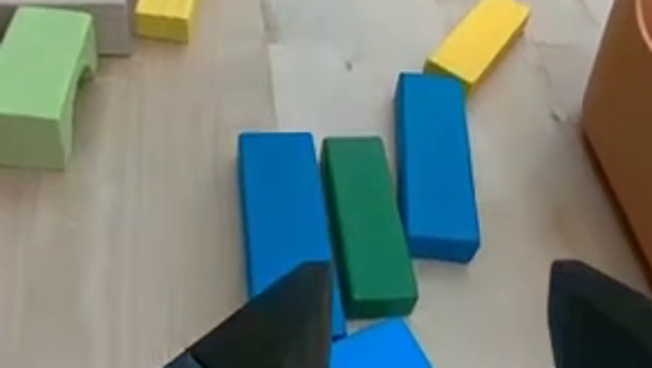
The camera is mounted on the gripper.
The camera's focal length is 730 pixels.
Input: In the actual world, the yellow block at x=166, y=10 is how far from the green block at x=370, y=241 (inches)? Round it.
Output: about 6 inches
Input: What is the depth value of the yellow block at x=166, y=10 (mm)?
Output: about 318 millimetres
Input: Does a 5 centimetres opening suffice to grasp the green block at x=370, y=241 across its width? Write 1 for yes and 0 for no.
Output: 1
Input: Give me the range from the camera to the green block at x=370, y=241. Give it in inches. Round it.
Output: about 10 inches
